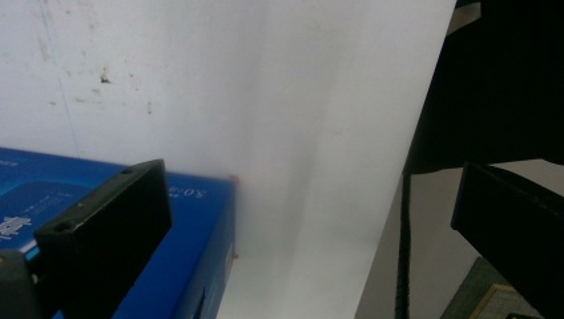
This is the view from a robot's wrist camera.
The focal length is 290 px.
**Question:** Check whether the point at column 486, row 103 lies at a greater depth than the blue box near column 53, row 180. (yes/no)
**Answer:** yes

**Question:** What distance separates the point at column 422, row 270 from the camera? In centimetres, please. Roughly is fine. Reply in plain English.
**Answer:** Looks like 112 centimetres.

**Question:** Of the point at column 52, row 122 and the point at column 229, row 290, which lies nearer to the camera? Reply in plain English.
**Answer:** The point at column 52, row 122 is the nearer one.

**Question:** Looking at this photo, what's the depth of the point at column 303, row 17? In centimetres, please. Roughly is fine. Reply in plain English.
**Answer:** 20 centimetres or so.

**Question:** Need depth of the point at column 444, row 69 from the camera. In centimetres, please. Roughly is fine. Reply in plain English.
**Answer:** About 35 centimetres.

**Question:** Could you estimate how far the point at column 285, row 31 is from the camera? In centimetres, please. Roughly is fine. Reply in plain English.
**Answer:** The point at column 285, row 31 sits about 21 centimetres away.

**Question:** Give an estimate of the distance between the point at column 52, row 122 and the point at column 486, row 103. In centimetres, please. Roughly is fine. Reply in plain English.
**Answer:** Looks like 45 centimetres.

**Question:** I'm wondering how far the blue box near column 53, row 180 is from the point at column 422, row 270. In centimetres, please. Roughly is fine. Reply in plain English.
**Answer:** approx 123 centimetres

